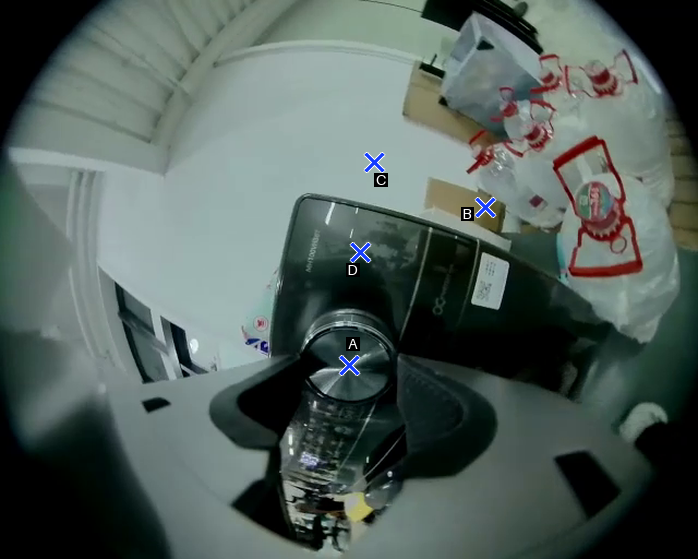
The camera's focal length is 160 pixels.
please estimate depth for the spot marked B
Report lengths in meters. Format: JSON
{"result_m": 0.730}
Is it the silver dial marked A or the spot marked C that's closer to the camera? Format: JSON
{"result": "silver dial marked A"}
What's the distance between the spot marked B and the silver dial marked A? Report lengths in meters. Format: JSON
{"result_m": 1.097}
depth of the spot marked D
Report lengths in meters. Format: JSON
{"result_m": 0.107}
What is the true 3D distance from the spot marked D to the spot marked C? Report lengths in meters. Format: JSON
{"result_m": 0.923}
